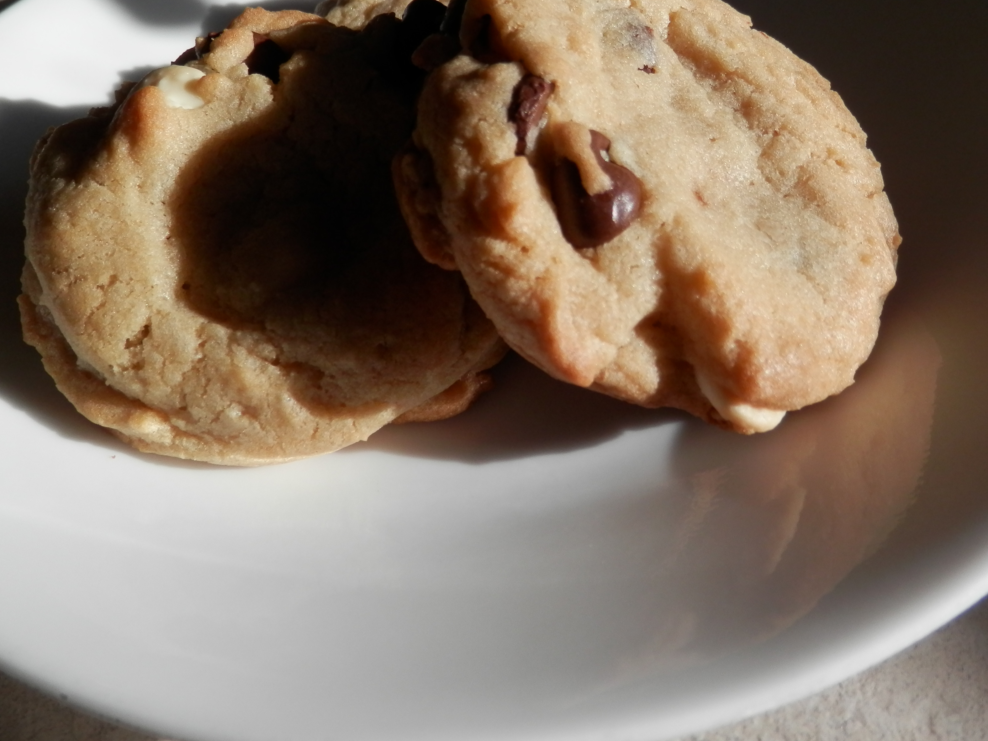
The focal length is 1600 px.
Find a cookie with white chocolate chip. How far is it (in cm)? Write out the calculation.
Position in the image: (648, 192)
Edges: (446, 22), (858, 365)
Apparent size = √((858 - 446)² + (365 - 22)²) = 536 px
Real size ≈ 7.3 cm
Distance from the camera = focal length × real size / apparent size = 1600 × 7.3 / 536 = 21.8 cm
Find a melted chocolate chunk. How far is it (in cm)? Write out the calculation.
Position in the image: (594, 208)
Edges: (585, 247), (608, 139)
Apparent size = √((608 - 585)² + (247 - 139)²) = 110 px
Real size ≈ 1.4 cm
Distance from the camera = focal length × real size / apparent size = 1600 × 1.4 / 110 = 20.4 cm
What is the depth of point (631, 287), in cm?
21.4
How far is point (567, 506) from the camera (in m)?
0.23
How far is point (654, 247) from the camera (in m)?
0.21
